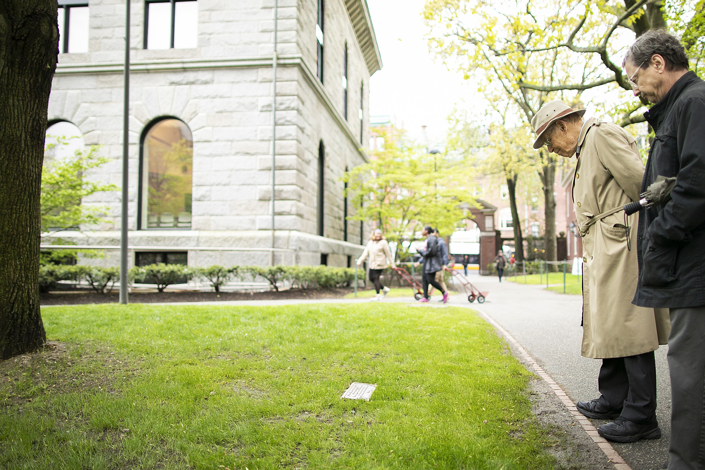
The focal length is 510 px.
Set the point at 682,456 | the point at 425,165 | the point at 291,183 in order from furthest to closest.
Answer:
1. the point at 425,165
2. the point at 291,183
3. the point at 682,456

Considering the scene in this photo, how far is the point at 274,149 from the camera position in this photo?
14.5m

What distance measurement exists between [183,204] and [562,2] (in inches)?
737

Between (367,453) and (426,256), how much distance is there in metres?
9.95

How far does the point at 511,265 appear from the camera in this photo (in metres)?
37.6

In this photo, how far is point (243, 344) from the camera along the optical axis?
572cm

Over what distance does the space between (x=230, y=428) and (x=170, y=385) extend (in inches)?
41.2

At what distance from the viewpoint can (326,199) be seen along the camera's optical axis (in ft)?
61.4

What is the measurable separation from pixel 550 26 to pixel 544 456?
42.4ft

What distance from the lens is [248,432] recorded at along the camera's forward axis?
325 centimetres

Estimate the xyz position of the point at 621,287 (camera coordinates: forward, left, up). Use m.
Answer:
(3.18, -1.72, -0.34)

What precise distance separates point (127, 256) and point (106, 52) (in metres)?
8.43

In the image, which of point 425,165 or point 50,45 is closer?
point 50,45

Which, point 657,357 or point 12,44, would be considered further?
point 657,357

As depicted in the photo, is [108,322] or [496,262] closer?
[108,322]

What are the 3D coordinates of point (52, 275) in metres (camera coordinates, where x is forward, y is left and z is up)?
(11.93, 6.83, -0.92)

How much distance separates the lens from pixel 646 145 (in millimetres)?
16209

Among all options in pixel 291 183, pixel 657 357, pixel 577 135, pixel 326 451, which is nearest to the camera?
pixel 326 451

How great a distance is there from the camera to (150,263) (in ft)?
49.1

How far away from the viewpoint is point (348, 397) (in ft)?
13.0

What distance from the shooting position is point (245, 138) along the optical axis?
1481 cm

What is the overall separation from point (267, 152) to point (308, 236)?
2766 millimetres

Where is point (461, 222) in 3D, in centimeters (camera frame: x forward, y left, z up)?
(2081, -453, 53)
